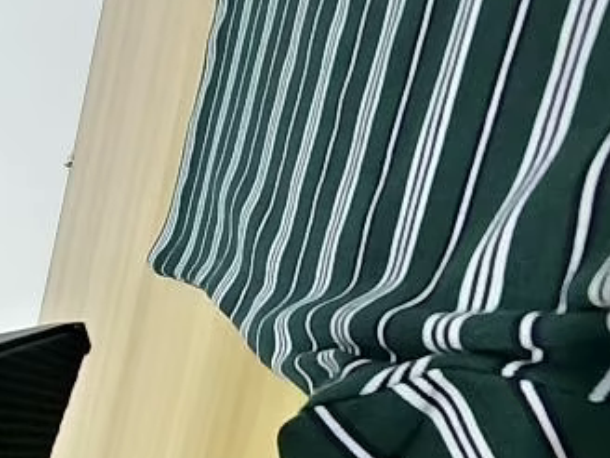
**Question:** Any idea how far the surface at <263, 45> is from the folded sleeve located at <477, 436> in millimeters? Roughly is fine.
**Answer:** 243

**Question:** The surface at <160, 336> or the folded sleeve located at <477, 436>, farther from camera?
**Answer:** surface at <160, 336>

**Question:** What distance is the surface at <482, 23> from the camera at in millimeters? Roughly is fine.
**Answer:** 154

